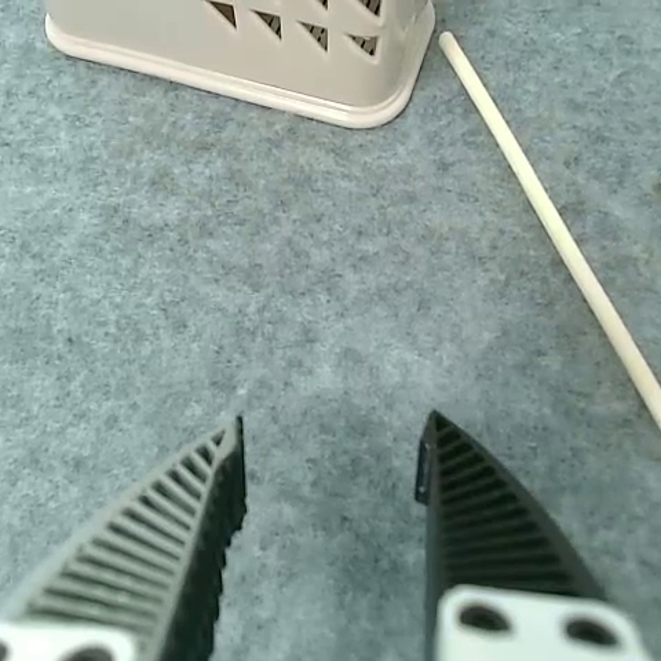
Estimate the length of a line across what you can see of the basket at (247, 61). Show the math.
True span ≈ 12.3 cm
Opposite edges: (102, 64), (422, 64)
Apparent span = 422 - 102 = 320 px
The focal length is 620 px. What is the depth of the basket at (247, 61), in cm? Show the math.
Distance = focal length * true span / apparent span = 620 * 12.3 / 320 = 23.8 cm
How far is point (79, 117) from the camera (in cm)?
23.4
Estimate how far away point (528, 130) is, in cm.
22.7
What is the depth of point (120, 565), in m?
0.088
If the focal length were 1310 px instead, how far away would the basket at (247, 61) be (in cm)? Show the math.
Distance = focal length * true span / apparent span = 1310 * 12.3 / 320 = 50.4 cm
